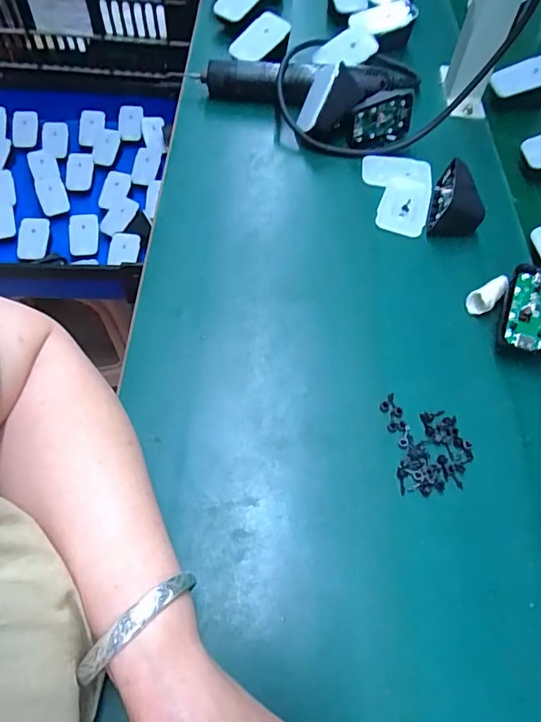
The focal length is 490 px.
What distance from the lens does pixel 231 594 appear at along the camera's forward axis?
0.298m

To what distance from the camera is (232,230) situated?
1.455ft

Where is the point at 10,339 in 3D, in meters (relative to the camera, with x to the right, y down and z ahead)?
(-0.136, -0.011, 0.256)

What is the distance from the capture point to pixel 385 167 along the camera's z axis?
49.0 centimetres

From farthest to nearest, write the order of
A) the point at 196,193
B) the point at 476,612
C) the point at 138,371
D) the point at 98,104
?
the point at 98,104 → the point at 196,193 → the point at 138,371 → the point at 476,612

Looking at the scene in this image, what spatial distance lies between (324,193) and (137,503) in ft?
1.151

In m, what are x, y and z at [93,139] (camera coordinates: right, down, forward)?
(-0.320, -0.400, 0.885)

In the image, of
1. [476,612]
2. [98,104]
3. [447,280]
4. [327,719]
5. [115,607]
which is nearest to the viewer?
[115,607]

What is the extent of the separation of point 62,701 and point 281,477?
17.4cm

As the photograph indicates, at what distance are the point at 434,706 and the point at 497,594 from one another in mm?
75

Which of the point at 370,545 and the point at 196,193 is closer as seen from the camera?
the point at 370,545

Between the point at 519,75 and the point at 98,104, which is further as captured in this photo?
the point at 98,104

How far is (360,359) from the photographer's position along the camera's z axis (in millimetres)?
385

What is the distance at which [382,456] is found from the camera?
346mm

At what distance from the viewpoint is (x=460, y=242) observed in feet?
1.473

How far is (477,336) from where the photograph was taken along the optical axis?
0.400m

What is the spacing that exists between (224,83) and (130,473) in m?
0.451

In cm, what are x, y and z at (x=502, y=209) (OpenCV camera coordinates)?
(22.7, -14.8, 47.8)

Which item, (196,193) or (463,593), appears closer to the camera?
(463,593)

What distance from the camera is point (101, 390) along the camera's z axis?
0.919 ft

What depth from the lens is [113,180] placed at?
2.700 feet

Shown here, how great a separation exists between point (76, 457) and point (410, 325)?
0.279 m

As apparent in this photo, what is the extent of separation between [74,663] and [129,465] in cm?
9.0
